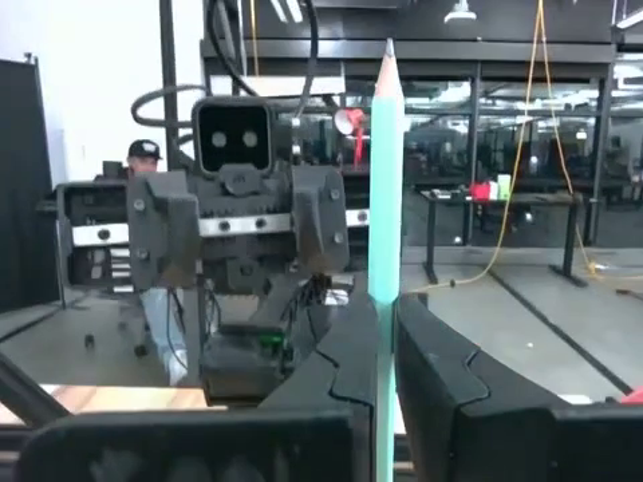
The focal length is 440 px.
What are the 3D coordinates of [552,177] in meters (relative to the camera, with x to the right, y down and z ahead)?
(2.351, -0.648, 4.241)

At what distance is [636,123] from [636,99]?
24.7 centimetres

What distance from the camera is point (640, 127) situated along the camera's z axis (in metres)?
4.085

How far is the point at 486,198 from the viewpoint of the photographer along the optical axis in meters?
3.524

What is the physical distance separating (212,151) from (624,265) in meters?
4.823

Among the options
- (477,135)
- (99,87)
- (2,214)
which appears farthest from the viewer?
(477,135)

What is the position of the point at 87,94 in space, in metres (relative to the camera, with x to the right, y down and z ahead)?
(-1.903, -1.201, 3.651)

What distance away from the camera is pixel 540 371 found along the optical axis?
2.148 m

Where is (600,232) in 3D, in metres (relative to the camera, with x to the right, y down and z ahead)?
(2.930, -0.092, 4.334)

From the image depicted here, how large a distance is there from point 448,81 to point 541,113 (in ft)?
3.298

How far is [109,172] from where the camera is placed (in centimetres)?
159.1

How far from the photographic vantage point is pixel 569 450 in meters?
0.035

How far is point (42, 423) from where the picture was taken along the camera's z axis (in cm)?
40.3

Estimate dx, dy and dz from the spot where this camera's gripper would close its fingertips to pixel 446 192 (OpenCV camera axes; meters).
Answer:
(1.105, -0.456, 3.705)

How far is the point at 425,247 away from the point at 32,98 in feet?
11.086

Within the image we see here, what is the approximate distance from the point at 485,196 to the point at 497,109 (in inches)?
51.19

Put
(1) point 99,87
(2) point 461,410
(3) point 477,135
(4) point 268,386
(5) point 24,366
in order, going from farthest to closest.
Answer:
(3) point 477,135, (1) point 99,87, (5) point 24,366, (4) point 268,386, (2) point 461,410

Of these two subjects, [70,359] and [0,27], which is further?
[0,27]

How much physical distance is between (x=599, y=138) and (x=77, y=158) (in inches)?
190.02

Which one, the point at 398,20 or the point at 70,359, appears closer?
the point at 70,359

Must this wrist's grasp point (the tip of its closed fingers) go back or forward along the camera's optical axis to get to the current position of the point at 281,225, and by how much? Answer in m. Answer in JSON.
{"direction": "forward", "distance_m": 0.134}

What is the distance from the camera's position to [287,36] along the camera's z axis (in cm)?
424.8

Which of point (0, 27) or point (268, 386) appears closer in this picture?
point (268, 386)

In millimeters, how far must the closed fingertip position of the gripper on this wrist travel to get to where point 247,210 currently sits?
153

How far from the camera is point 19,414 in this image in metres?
0.402

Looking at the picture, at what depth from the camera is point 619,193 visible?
4219 millimetres

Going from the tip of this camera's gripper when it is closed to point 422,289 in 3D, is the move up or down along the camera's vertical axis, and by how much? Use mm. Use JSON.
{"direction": "down", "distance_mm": 375}
